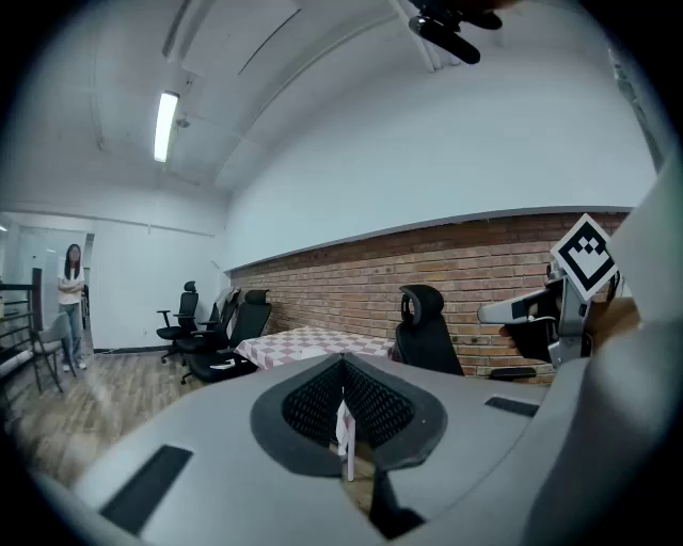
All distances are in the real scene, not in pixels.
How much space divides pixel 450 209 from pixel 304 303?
133.2 centimetres

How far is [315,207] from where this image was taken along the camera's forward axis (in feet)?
4.160

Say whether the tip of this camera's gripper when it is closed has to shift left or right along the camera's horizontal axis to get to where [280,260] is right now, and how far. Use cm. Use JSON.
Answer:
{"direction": "left", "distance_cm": 70.7}

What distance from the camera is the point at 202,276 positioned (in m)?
2.485

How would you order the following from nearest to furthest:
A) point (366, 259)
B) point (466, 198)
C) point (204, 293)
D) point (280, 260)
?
point (466, 198) < point (366, 259) < point (280, 260) < point (204, 293)

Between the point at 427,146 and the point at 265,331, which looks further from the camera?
the point at 265,331

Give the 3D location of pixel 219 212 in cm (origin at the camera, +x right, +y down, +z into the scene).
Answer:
(-251.2, -127.6, 273.2)

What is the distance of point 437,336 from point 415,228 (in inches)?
23.57

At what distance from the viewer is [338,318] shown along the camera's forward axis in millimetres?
1232

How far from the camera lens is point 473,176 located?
24.36 inches

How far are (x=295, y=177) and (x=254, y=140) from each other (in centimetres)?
120.8

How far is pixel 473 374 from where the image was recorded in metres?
0.668

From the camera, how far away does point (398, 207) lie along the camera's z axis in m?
0.863

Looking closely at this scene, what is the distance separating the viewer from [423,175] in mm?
778

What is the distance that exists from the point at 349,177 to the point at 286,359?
1.232m

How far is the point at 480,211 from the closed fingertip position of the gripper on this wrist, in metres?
0.906

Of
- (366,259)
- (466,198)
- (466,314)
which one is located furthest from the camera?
(366,259)

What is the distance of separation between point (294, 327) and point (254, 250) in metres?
1.109

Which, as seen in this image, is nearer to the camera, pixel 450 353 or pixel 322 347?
pixel 450 353

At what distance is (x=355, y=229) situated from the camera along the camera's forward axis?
1025mm

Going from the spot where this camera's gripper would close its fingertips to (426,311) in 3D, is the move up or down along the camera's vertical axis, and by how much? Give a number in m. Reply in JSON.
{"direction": "down", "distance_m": 0.082}

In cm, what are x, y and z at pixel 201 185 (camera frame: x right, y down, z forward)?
(-278.8, -178.6, 235.3)

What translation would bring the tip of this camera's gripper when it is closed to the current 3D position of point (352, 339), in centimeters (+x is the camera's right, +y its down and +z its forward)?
(6.4, 37.4, 90.2)

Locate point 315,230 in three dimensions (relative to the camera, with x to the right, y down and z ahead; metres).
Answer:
(-0.209, -0.349, 1.246)

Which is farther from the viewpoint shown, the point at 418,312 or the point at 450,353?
the point at 450,353

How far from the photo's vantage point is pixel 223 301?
1855 millimetres

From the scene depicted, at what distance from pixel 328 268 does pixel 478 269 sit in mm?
1045
